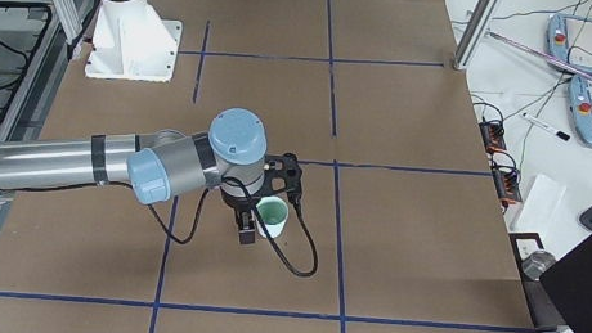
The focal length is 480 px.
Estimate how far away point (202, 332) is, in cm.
99.3
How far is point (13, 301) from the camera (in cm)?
102.8
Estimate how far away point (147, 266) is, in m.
1.08
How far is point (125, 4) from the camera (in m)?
1.28
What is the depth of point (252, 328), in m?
1.00
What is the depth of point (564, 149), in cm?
140.1
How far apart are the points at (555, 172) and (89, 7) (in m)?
1.41
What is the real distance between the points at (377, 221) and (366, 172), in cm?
14.4
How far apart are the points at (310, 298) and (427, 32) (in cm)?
100.7
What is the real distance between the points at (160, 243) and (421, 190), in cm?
65.9
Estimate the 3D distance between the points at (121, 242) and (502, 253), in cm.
88.1
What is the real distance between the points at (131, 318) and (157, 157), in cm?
51.1
